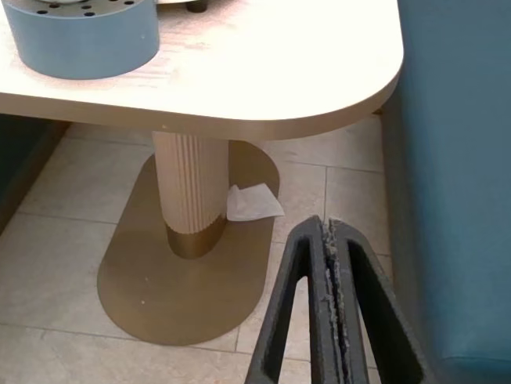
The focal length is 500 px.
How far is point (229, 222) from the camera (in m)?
1.261
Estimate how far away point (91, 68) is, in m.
0.403
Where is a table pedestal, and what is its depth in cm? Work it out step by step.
Location: (184, 261)
Edge pixels: (116, 229), (268, 253)
Size in pixels = √((268 - 116)² + (253 - 229)²) = 154 px
Actual size ≈ 38.0 cm
Distance = focal length · actual size / size in pixels = 500 · 38.0 / 154 = 123.4 cm
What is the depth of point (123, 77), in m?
0.411
